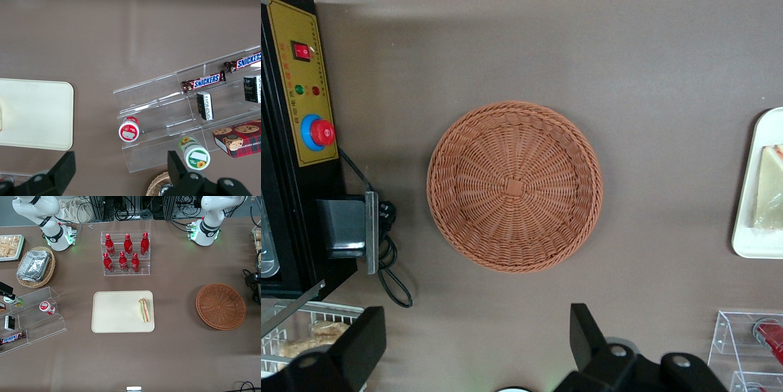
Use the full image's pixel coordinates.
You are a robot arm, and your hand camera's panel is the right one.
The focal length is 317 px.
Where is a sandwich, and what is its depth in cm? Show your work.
Pixel: (768, 188)
Opposite edges: (768, 146), (768, 230)
Apparent size = 230 - 146 = 84 px
Real size ≈ 15.1 cm
Depth = focal length * real size / apparent size = 317 * 15.1 / 84 = 57.0 cm
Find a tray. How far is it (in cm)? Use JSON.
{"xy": [751, 236], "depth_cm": 57.5}
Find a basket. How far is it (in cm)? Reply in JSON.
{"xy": [513, 186], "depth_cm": 56.8}
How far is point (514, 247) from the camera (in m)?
0.59
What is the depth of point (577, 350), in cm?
13.2
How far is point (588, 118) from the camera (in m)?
0.54
